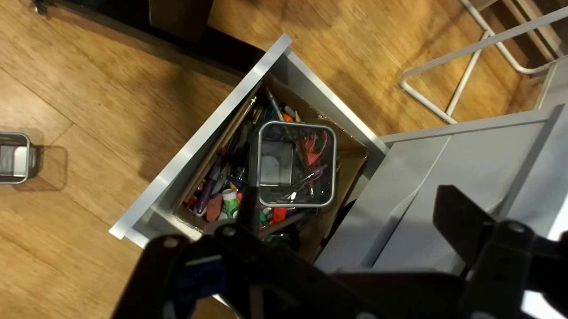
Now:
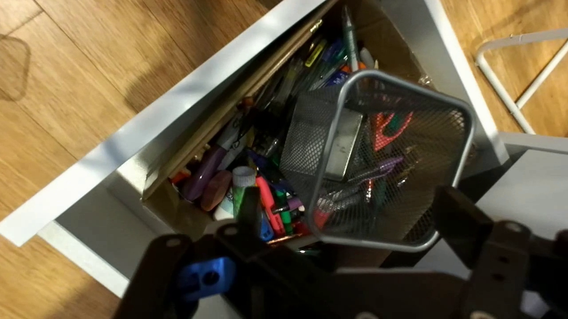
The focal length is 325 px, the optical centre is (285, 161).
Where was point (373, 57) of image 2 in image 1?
[293, 109]
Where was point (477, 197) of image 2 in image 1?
[371, 175]
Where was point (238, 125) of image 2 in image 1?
[219, 165]
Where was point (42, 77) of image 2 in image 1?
[77, 169]
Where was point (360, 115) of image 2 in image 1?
[290, 144]
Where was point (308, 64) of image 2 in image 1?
[254, 122]
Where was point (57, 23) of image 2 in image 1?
[84, 129]
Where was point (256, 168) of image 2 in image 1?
[236, 188]
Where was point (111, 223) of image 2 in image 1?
[156, 236]
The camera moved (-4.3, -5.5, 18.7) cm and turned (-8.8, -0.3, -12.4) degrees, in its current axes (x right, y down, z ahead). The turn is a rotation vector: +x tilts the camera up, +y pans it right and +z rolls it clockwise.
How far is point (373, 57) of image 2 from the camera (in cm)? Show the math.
In image 1: (293, 109)
Lens distortion: small
With the camera's turn undone = (293, 109) rotated by (8.8, 0.3, 12.4) degrees = (312, 60)
Disparity in x = 312 - 373 = -61 px
Pixels from centre = 312 - 285 = 27 px
Depth = (focal length * move right - pixels from centre * move ahead) / disparity = (325 * (-4.3) - 27 * 18.7) / (-61) = (-1397.5 - 504.9) / (-61) = -1902.4 / (-61) = 31.2 cm
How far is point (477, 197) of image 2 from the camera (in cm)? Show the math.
In image 1: (371, 175)
Lens distortion: small
With the camera's turn undone = (371, 175) rotated by (8.8, 0.3, 12.4) degrees = (373, 144)
Disparity in x = 373 - 477 = -104 px
Pixels from centre = 373 - 285 = 88 px
Depth = (focal length * move right - pixels from centre * move ahead) / disparity = (325 * (-4.3) - 88 * 18.7) / (-104) = (-1397.5 - 1645.6) / (-104) = -3043.1 / (-104) = 29.3 cm
